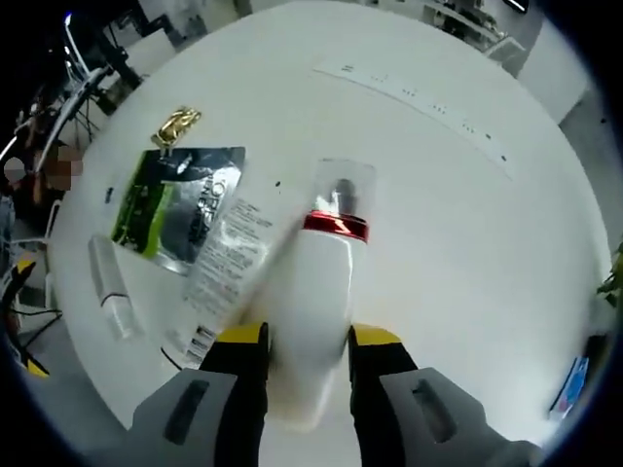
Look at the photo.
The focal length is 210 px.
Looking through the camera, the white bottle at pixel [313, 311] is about 3.6 inches away.
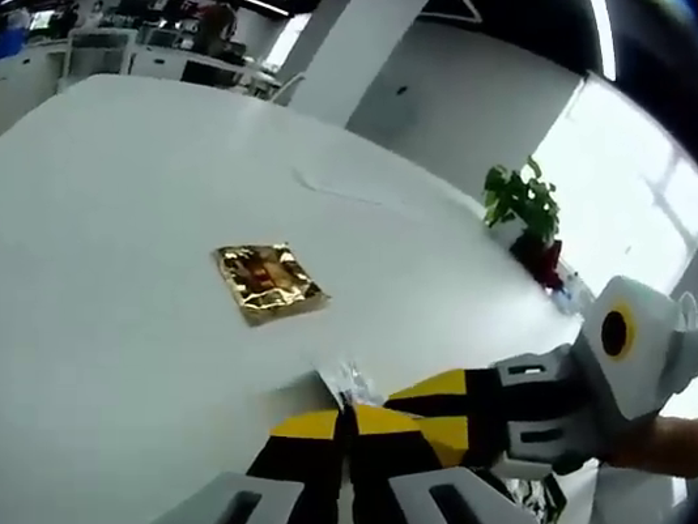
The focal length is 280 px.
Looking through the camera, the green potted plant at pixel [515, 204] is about 33.2 inches away.
